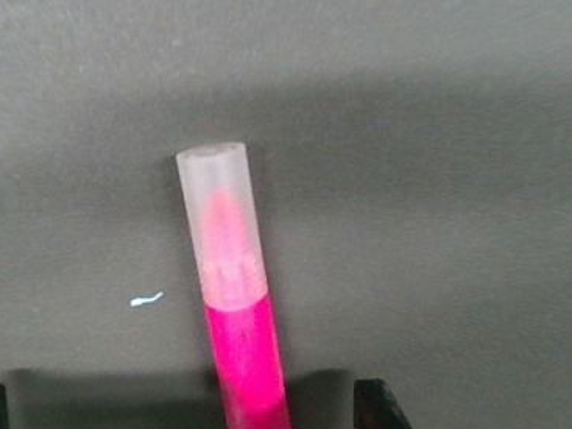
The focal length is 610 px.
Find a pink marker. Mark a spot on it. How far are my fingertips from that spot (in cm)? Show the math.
Where the fingertips would meet: at (183, 422), depth ≈ 16.4 cm
Pink marker: at (214, 178), depth ≈ 13.4 cm
Forward = object depth − fingertip depth = 13.4 − 16.4 = -3.0 cm
Right of the fingertips ≈ 0.9 cm
Down from the fingertips ≈ -6.6 cm
Straight-line distance = √(forward² + right² + down²) = √((-3.0)² + 0.9² + (-6.6)²) = 7.3 cm
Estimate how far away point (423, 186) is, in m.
0.14
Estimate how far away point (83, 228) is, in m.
0.14
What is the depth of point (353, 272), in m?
0.15
